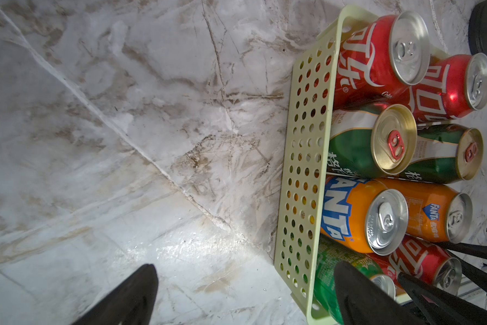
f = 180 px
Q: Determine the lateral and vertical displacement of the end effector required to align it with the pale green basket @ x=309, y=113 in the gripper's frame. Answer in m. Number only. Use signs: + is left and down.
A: (-0.069, -0.047)
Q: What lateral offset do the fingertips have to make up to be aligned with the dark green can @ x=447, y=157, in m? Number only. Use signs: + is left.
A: -0.213
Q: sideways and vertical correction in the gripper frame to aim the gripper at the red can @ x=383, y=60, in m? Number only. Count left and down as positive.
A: (-0.109, -0.094)
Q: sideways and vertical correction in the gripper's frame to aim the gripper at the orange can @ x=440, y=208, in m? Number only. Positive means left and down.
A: (-0.212, 0.038)
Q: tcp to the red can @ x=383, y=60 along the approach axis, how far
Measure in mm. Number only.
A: 103
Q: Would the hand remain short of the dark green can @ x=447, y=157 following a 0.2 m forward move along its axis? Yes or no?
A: No.
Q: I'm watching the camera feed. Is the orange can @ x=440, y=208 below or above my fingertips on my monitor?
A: Above.
